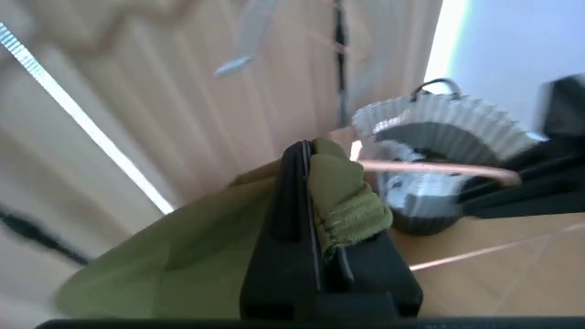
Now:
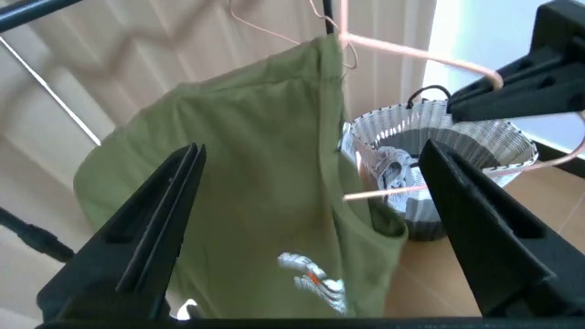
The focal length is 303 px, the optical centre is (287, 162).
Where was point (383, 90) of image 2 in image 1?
[387, 81]
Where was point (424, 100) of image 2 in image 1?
[428, 94]
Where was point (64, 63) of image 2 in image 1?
[50, 38]
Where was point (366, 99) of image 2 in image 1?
[368, 89]
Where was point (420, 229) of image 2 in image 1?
[415, 225]
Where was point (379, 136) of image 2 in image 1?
[382, 128]
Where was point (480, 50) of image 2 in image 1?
[489, 44]
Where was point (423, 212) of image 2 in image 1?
[421, 208]
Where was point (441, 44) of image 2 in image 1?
[449, 35]
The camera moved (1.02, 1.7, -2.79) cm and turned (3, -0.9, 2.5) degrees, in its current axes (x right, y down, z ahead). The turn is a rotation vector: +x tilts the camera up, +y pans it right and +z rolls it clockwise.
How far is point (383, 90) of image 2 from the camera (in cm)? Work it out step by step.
Same point in image 1: (387, 81)
Lens distortion: small
Without the rotation = (387, 81) rotated by (-3, 0.9, -2.5) degrees = (388, 93)
Parallax in x = 388 - 383 = 5 px, too small to triangulate
Depth ≈ 135.9 cm
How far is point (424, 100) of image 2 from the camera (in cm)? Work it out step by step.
Same point in image 1: (428, 94)
Lens distortion: small
Without the rotation = (428, 94) rotated by (-3, 0.9, -2.5) degrees = (430, 104)
Parallax in x = 430 - 424 = 6 px, too small to triangulate
Depth ≈ 107.7 cm
